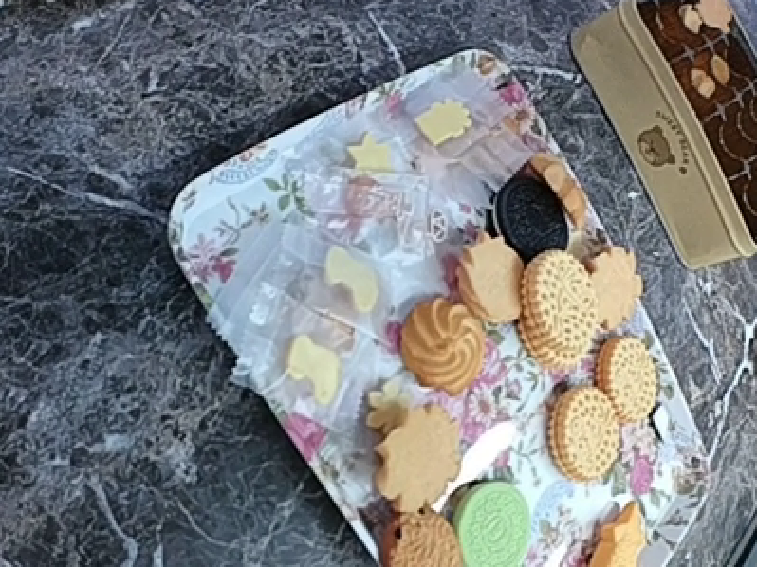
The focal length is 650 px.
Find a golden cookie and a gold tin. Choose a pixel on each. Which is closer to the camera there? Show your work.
Golden cookie: pixel (441, 330), depth ≈ 26.6 cm
Gold tin: pixel (640, 73), depth ≈ 33.4 cm
Compare the depths: 26.6 < 33.4
Closer: golden cookie
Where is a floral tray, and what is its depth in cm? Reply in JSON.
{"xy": [251, 192], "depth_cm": 24.3}
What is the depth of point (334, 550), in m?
0.252
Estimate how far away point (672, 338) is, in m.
0.371
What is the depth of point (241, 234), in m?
0.236
